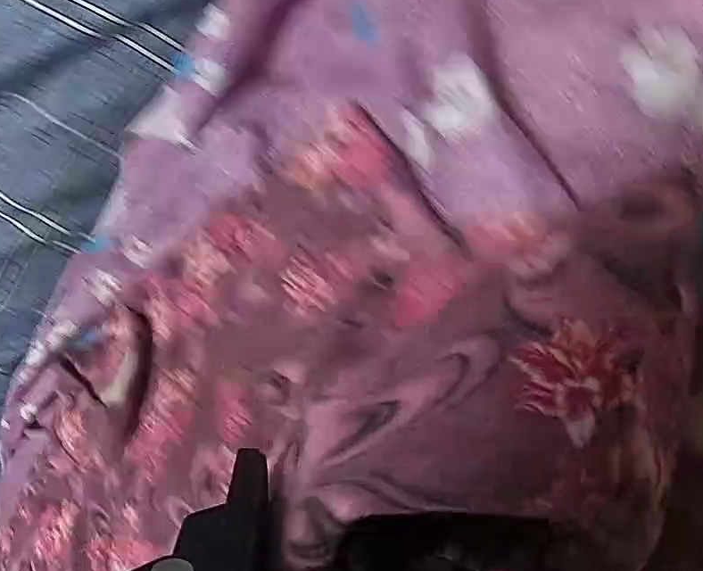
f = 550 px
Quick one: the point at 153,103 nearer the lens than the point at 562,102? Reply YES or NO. NO
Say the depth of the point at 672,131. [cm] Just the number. 12.0
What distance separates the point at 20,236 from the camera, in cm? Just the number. 34.5
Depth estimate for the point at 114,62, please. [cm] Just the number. 30.4
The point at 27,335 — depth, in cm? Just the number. 37.8
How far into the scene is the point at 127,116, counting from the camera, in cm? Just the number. 32.3
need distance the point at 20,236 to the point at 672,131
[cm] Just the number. 39.2
